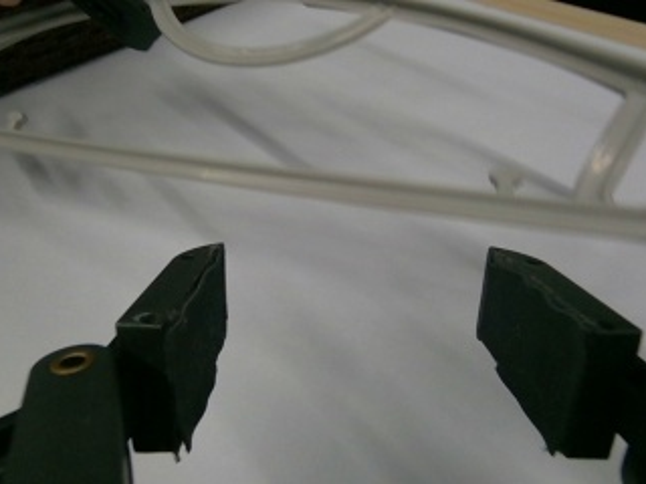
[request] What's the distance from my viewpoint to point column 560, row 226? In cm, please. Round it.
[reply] ~22 cm
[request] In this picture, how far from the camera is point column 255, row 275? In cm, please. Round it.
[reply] ~22 cm
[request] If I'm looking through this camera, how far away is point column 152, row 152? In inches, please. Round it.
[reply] ~11 in
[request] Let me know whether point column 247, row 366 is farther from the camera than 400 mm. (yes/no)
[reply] no
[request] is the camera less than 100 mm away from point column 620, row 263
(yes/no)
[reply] no
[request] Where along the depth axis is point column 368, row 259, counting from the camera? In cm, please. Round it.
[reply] ~22 cm
